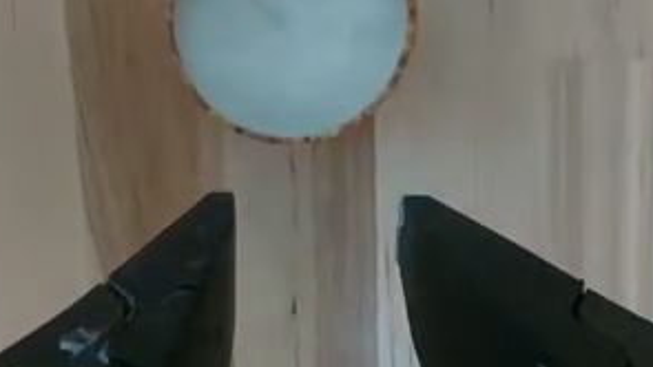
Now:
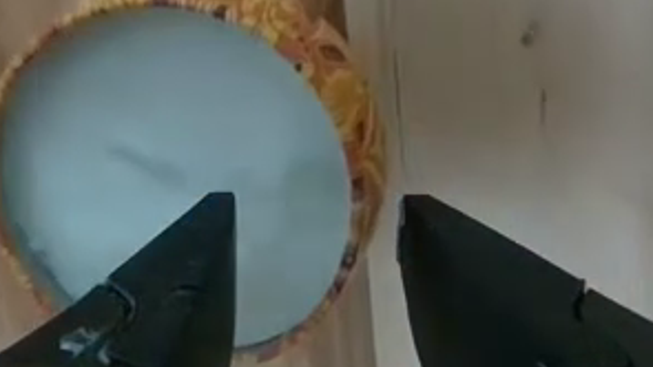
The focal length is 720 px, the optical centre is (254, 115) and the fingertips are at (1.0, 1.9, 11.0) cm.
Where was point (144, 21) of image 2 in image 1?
out of view
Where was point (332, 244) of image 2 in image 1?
[383, 71]
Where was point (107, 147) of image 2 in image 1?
out of view
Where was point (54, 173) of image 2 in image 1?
[207, 24]
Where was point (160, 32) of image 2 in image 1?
out of view
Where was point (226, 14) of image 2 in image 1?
out of view
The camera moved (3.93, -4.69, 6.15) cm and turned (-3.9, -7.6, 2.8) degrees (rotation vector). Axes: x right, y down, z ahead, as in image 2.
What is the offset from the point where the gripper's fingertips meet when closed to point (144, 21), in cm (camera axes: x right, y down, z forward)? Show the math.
Same point in image 1: out of view, so can't triangulate
Estimated depth ≈ 9.8 cm
Right of the camera = (x - centre x) × depth / focal length = (144 - 254) × 9.8 / 720 = -1.5 cm
Down from the camera = (y - centre y) × depth / focal length = (21 - 115) × 9.8 / 720 = -1.3 cm
Offset = (right, down, depth) - fingertips = (-1.5, -1.3, 9.8) - (1.0, 1.9, 11.0) = (-2.5, -3.2, -1.2) cm
Would closing now pinch that exact spot? no
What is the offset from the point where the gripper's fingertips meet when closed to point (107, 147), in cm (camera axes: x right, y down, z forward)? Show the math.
Same point in image 1: out of view, so can't triangulate
Estimated depth ≈ 10.6 cm
Right of the camera = (x - centre x) × depth / focal length = (107 - 254) × 10.6 / 720 = -2.2 cm
Down from the camera = (y - centre y) × depth / focal length = (147 - 115) × 10.6 / 720 = 0.5 cm
Offset = (right, down, depth) - fingertips = (-2.2, 0.5, 10.6) - (1.0, 1.9, 11.0) = (-3.2, -1.4, -0.4) cm
Would closing now pinch that exact spot? maybe
